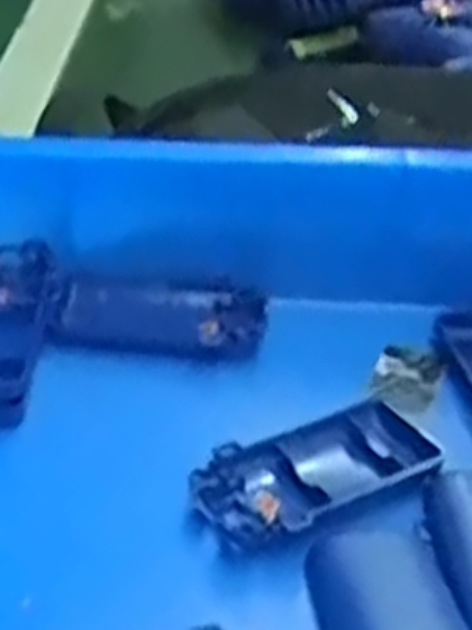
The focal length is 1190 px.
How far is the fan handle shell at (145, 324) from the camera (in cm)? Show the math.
Endpoints: (55, 309), (265, 329)
Physical size ≈ 9.5 cm
Size in pixels = sqrt((265 - 55)^2 + (329 - 309)^2) = 211 px
Distance from the camera = focal length * physical size / size in pixels = 1190 * 9.5 / 211 = 53.6 cm
